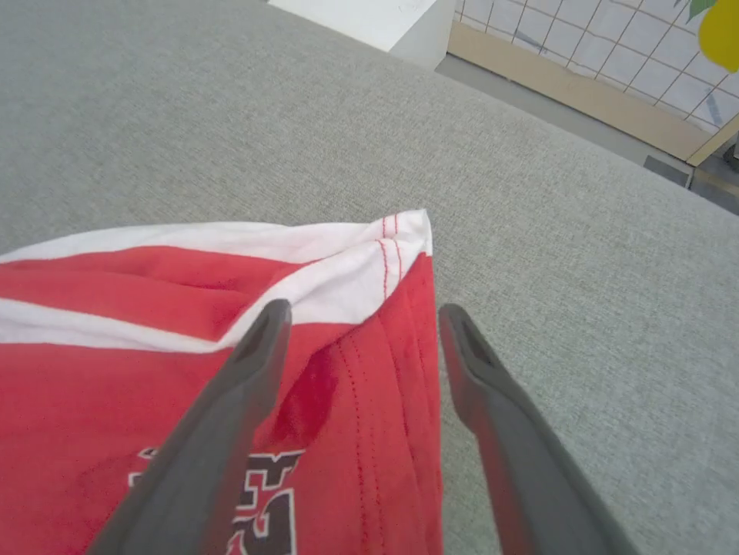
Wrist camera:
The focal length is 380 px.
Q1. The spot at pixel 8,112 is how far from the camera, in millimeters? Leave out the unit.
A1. 192

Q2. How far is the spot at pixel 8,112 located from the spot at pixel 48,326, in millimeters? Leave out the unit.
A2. 152

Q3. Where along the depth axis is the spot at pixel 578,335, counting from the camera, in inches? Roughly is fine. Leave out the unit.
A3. 6

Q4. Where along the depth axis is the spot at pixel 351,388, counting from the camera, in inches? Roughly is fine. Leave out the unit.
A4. 5

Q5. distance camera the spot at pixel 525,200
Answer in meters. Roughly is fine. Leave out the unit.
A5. 0.18

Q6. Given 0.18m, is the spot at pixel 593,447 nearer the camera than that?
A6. yes

